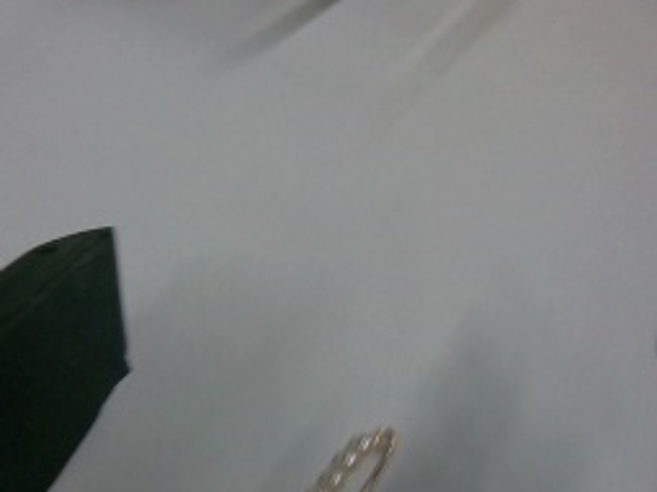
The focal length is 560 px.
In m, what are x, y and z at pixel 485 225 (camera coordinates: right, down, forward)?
(0.055, -0.007, 0.195)

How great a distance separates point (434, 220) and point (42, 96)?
15.8 cm

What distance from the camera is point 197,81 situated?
0.757 feet

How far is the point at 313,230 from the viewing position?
7.42 inches

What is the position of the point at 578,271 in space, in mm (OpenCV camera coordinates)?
(84, 9, 186)

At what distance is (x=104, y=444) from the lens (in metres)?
0.143

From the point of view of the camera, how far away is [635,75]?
0.257 meters

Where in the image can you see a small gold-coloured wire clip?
(349, 490)

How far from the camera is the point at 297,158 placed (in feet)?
0.683

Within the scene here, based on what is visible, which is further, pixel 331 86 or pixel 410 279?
pixel 331 86

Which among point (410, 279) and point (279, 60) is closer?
point (410, 279)

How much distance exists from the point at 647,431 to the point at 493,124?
12.7cm

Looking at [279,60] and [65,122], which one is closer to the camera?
[65,122]

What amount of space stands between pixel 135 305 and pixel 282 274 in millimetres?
45

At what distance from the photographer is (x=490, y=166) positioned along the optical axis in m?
0.213

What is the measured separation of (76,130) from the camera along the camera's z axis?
0.685 ft

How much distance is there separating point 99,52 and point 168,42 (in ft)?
0.096

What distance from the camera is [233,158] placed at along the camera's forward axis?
0.206 metres
